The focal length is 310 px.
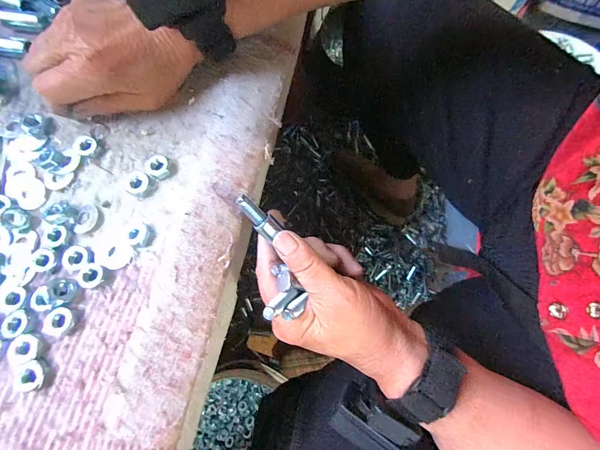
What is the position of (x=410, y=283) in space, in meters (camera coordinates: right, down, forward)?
(0.231, 0.123, 0.647)

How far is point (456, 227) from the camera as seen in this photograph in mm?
426

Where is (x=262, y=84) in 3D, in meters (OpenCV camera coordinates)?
(-0.030, -0.113, 0.250)

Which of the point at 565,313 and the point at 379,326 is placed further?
the point at 565,313

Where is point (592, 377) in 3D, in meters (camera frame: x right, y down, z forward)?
(0.192, 0.100, 0.204)

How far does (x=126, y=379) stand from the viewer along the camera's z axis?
18.0 centimetres

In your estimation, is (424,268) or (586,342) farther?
(424,268)

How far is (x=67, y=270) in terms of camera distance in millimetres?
204

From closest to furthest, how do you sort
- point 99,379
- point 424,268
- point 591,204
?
point 99,379
point 591,204
point 424,268

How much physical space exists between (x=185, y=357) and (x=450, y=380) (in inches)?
6.52

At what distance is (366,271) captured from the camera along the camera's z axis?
23.90 inches

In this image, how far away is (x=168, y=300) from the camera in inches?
7.79

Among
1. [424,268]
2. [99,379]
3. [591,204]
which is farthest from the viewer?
[424,268]

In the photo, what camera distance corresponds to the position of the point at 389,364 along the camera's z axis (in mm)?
195

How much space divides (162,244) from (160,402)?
9.5 centimetres

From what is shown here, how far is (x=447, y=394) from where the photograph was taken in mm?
192

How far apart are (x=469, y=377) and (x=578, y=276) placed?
107 millimetres

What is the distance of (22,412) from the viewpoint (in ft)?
0.597

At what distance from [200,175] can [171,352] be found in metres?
0.120

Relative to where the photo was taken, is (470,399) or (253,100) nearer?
(470,399)

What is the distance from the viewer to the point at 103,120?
0.242m

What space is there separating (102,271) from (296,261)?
0.426ft

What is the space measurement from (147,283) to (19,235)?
0.334ft
